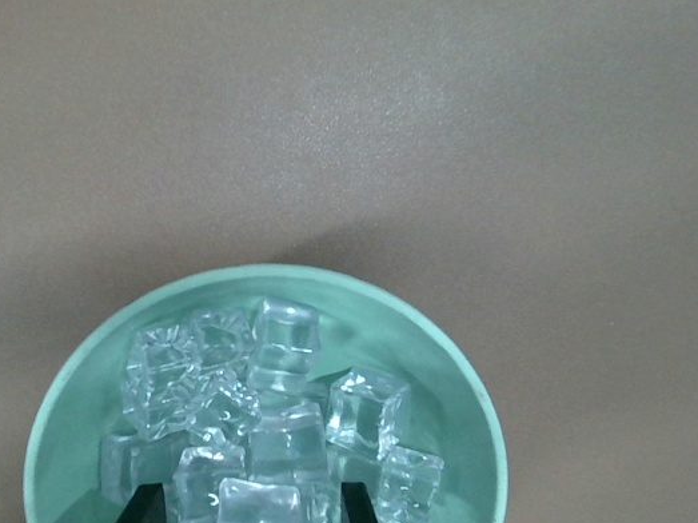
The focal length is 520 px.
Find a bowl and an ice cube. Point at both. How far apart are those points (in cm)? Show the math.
Bowl: at (373, 330), depth ≈ 16.9 cm
Ice cube: at (370, 400), depth ≈ 18.1 cm
Difference across the image ≈ 2.5 cm
Depth difference = 18.1 - 16.9 = 1.2 cm
Straight-line distance = √(difference across the image² + depth difference²) = √(2.5² + 1.2²) = 2.8 cm
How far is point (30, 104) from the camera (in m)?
0.172
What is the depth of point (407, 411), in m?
0.178
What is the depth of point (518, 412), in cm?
20.3
